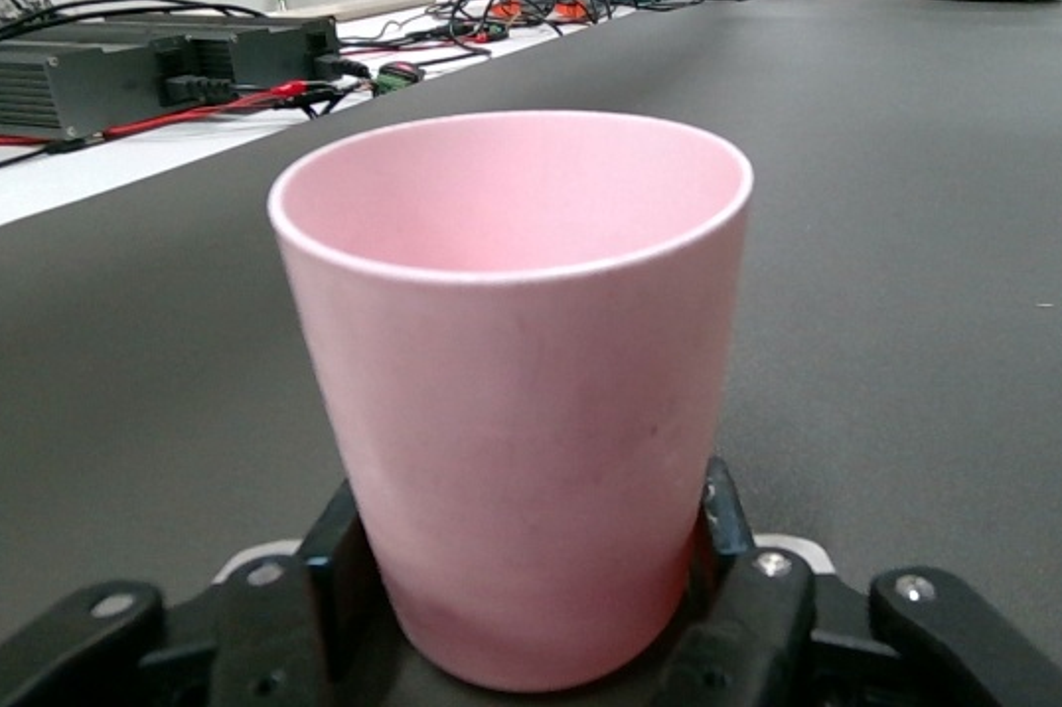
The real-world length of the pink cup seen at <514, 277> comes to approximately 0.097 m.
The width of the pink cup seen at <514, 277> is 0.059 m.
